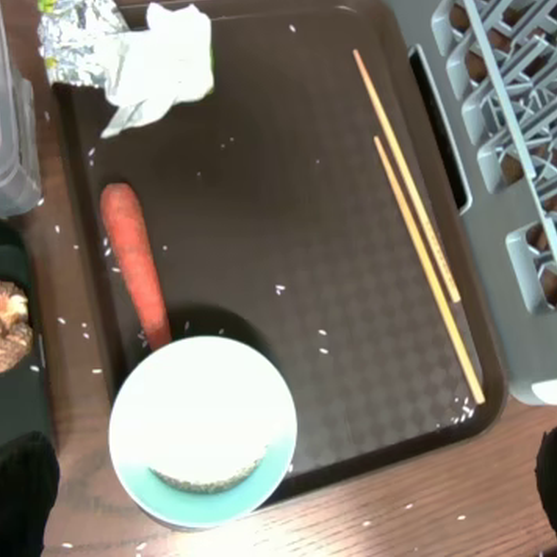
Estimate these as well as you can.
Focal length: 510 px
Input: Suppose a robot must pull the orange carrot at x=133, y=265, not push it, so it ends up further off-centre in the image. Which side of the orange carrot at x=133, y=265 should the gripper hold, right or left?
A) left
B) right
Output: A
Input: To drag the yellow-green wrapper at x=79, y=27 toward the middle of the image, which side of it do you hold, right or left?
A) left
B) right
Output: B
Input: When adding a border on one side to centre the orange carrot at x=133, y=265, which side is left without a border, right or left?
A) left
B) right
Output: B
